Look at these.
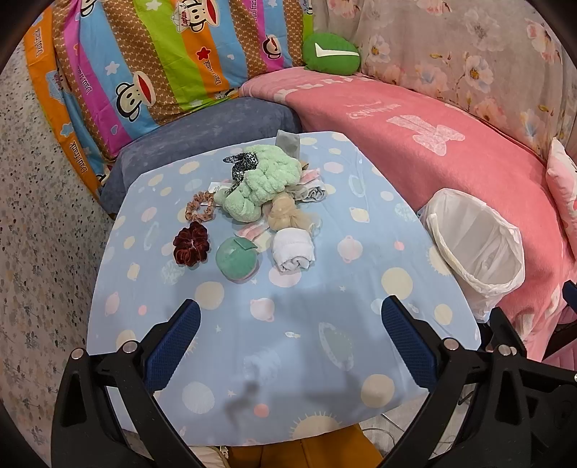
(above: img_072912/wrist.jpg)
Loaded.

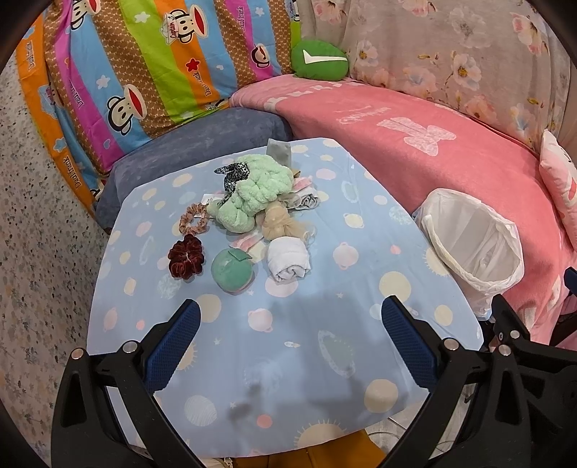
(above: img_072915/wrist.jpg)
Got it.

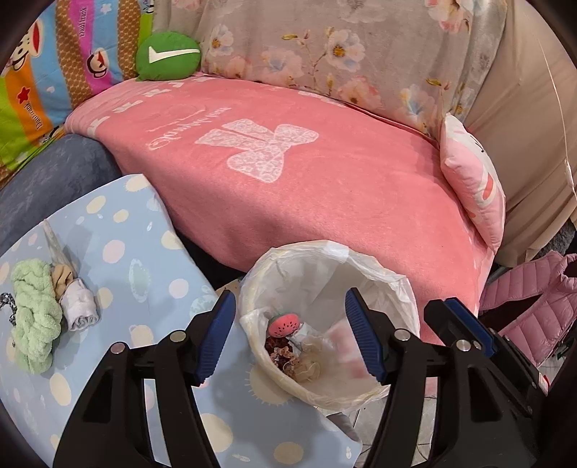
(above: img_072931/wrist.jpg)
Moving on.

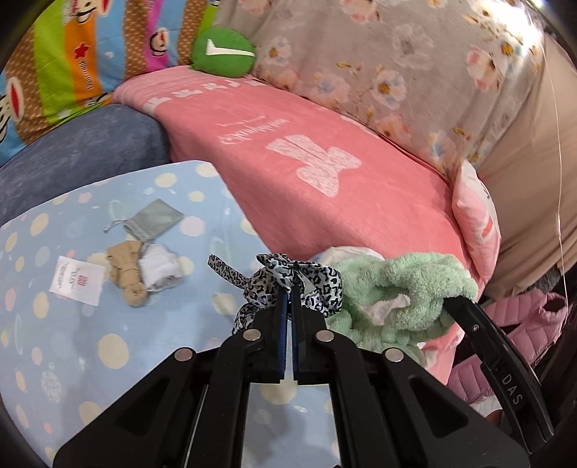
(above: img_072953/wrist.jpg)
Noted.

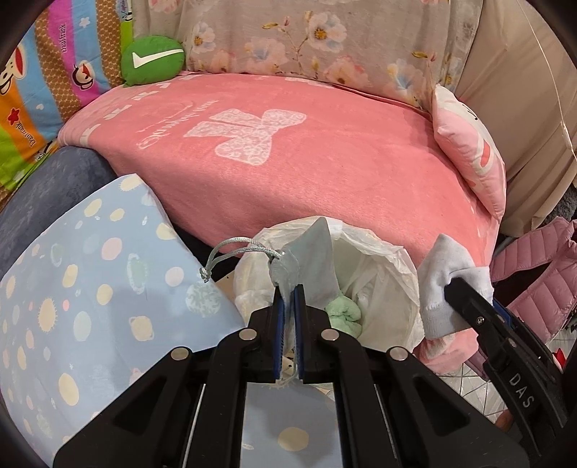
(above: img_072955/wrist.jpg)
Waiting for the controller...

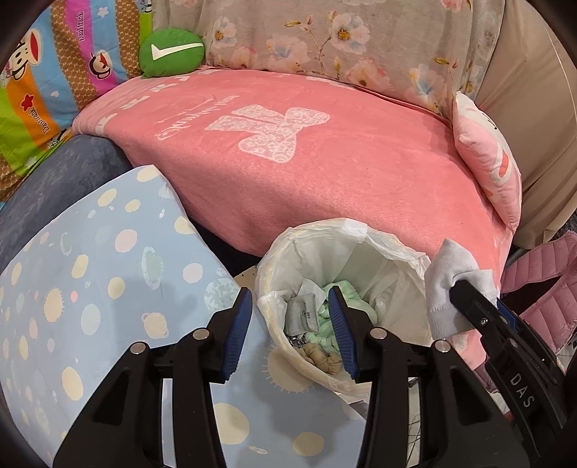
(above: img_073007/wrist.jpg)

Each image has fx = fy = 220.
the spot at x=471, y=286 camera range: 0.105m
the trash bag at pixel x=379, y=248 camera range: 0.314m
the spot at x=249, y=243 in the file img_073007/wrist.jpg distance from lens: 0.478m
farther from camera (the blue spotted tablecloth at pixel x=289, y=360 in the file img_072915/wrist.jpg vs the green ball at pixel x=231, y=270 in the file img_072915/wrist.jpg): the green ball
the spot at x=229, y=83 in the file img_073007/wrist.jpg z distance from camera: 0.654m
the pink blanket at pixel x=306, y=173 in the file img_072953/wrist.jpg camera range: 0.514m
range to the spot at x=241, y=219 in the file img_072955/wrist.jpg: 0.416m
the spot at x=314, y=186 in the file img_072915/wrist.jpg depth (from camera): 0.472m
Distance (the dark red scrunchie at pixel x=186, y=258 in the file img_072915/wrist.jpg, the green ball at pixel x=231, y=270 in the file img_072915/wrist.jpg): 0.102m
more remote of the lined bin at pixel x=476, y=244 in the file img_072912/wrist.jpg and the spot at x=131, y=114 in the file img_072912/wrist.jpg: the spot at x=131, y=114 in the file img_072912/wrist.jpg
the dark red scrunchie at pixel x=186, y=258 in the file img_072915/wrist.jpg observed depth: 0.353m
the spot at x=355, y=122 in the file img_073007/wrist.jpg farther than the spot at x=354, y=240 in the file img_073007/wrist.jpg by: 0.176m
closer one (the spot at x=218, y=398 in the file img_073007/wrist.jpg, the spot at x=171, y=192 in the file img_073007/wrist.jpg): the spot at x=218, y=398 in the file img_073007/wrist.jpg
